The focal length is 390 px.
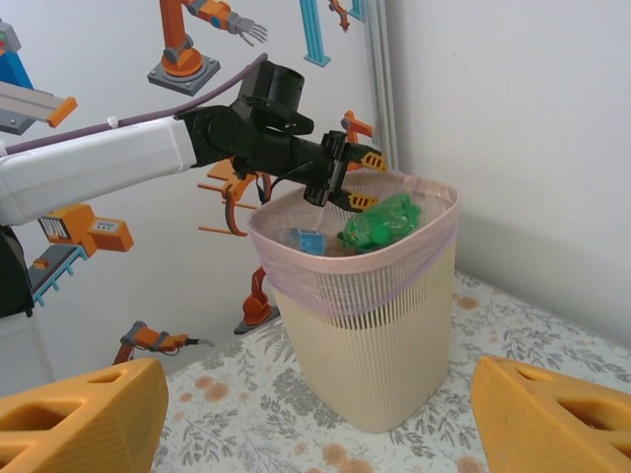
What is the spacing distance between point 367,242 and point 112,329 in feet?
1.669

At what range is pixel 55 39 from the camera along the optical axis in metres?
0.557

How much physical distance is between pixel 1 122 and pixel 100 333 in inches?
15.10

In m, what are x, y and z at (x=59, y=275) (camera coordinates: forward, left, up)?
(0.652, 0.435, -0.067)

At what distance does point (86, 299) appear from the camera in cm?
68.5

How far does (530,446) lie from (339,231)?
58.7 cm

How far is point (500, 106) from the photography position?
695 mm

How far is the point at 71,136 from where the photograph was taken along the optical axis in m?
0.351

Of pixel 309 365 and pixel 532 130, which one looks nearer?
pixel 309 365

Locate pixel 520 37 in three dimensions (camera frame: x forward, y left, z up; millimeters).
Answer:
(623, -330, 321)

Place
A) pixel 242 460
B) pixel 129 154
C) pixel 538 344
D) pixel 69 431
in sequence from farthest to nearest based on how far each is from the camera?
pixel 538 344 → pixel 242 460 → pixel 129 154 → pixel 69 431

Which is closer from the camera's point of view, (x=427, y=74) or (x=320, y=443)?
(x=320, y=443)

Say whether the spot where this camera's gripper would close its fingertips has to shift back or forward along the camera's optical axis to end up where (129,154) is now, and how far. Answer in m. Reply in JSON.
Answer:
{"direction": "forward", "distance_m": 0.272}

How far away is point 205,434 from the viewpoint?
59.4cm

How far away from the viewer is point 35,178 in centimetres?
32.9

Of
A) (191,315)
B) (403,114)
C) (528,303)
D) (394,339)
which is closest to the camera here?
(394,339)

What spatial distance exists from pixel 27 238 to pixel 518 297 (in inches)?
35.76

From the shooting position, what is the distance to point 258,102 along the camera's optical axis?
0.429 metres

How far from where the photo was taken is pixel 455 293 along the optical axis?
79.5 centimetres

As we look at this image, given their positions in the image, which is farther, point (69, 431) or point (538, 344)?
point (538, 344)

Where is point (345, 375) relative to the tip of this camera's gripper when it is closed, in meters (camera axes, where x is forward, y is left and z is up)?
(0.409, -0.037, -0.148)

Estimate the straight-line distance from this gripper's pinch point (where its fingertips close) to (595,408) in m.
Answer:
0.056

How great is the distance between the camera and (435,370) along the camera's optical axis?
1.830 ft

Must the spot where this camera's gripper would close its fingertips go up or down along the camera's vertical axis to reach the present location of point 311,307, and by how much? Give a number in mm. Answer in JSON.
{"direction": "down", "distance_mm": 51}

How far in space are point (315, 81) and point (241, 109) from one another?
390mm

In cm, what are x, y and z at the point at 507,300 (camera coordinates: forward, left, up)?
(74.8, -36.9, -12.5)

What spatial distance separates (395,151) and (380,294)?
0.575 metres
